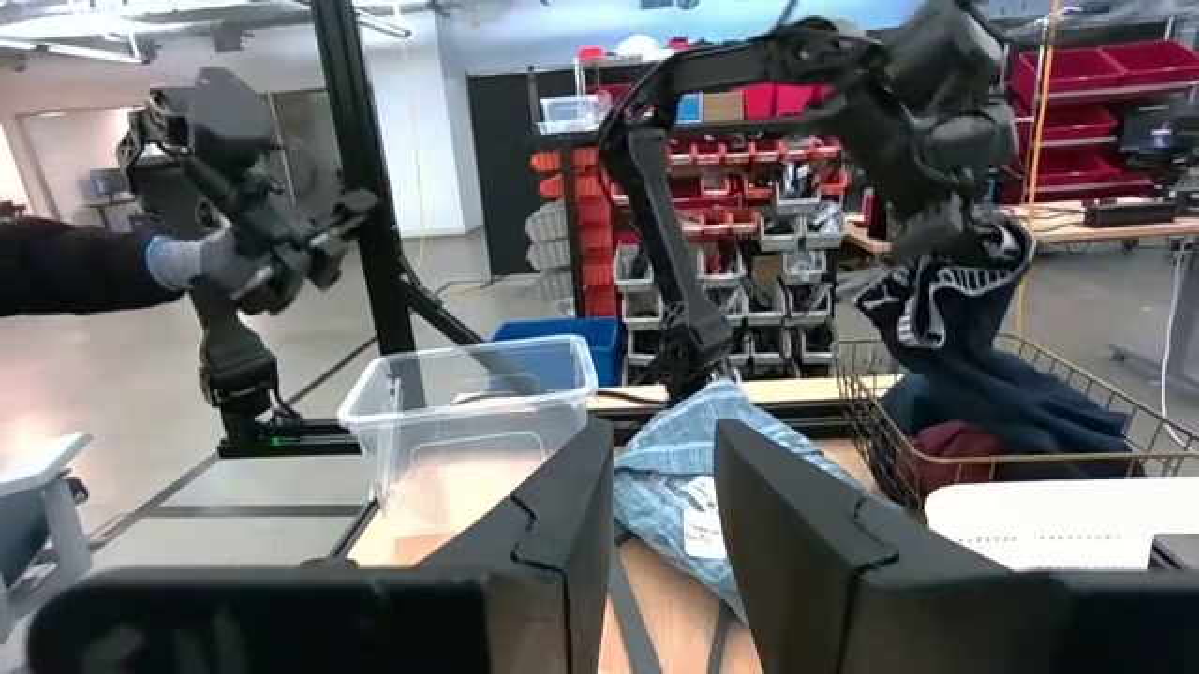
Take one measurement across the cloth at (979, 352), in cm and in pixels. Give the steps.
Physical span ~ 18.8 cm
Endpoints: (928, 255), (1032, 454)
Span in pixels = sqrt((1032 - 928)**2 + (454 - 255)**2) = 225 px
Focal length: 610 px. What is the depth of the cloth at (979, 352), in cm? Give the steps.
Depth = focal length * physical span / span in pixels = 610 * 18.8 / 225 = 51.0 cm
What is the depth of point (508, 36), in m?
5.063
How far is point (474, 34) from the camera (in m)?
5.097
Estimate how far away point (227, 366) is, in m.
0.776
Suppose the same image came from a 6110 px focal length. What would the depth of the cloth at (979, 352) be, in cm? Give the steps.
Depth = focal length * physical span / span in pixels = 6110 * 18.8 / 225 = 510.5 cm
